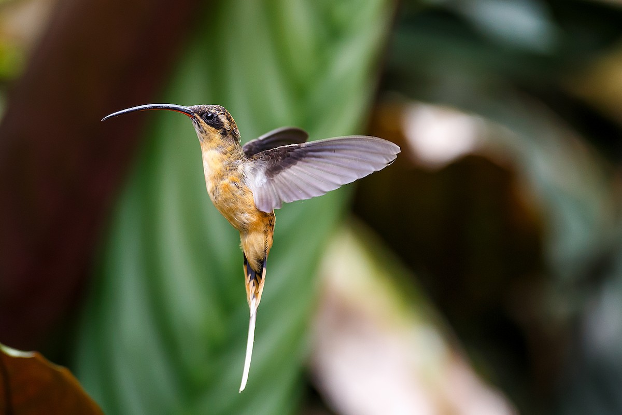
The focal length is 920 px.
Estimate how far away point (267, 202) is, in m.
0.326
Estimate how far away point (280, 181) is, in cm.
34.2
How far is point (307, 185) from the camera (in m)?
0.334
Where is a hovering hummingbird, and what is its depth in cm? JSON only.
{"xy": [270, 181], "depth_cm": 34.5}
